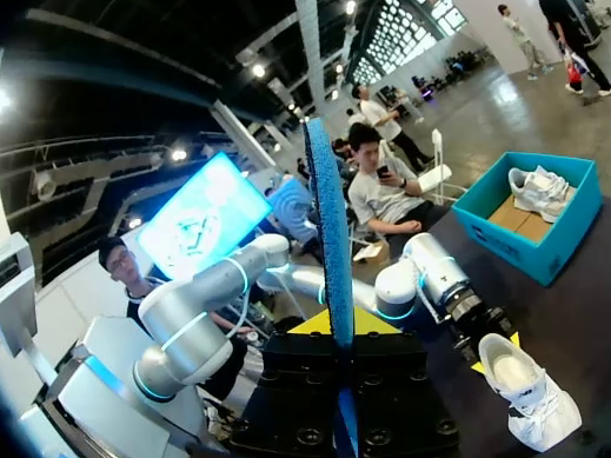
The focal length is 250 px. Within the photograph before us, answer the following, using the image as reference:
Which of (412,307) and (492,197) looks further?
(492,197)

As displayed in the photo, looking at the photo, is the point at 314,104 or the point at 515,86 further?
the point at 314,104

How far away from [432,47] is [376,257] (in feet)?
22.520

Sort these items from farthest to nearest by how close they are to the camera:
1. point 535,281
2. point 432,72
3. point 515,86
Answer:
1. point 432,72
2. point 515,86
3. point 535,281

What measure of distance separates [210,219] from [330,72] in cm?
746.0

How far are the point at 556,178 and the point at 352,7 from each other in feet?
25.404

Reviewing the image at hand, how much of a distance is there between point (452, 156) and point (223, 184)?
3142 mm

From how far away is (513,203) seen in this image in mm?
582

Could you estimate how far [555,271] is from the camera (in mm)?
326

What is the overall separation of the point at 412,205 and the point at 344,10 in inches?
275.14

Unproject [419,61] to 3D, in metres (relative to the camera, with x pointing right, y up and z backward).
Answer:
(3.293, 5.144, -5.717)

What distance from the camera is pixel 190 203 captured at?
1801 millimetres

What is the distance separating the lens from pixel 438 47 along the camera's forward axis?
5.052m

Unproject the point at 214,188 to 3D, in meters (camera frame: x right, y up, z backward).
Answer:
(-0.721, 0.302, -1.847)

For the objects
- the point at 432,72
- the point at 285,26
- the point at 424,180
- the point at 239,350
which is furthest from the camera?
the point at 432,72

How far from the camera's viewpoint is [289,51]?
6.083 m

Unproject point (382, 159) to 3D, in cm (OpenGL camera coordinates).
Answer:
(52.6, 48.6, -162.3)

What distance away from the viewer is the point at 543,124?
167.1 centimetres

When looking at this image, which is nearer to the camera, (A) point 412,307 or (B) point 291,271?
(A) point 412,307

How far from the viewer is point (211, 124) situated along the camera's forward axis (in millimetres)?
6720

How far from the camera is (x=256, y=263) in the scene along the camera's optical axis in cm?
63.3

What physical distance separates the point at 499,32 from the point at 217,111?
7.657 m

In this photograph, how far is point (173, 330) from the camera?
36.9cm
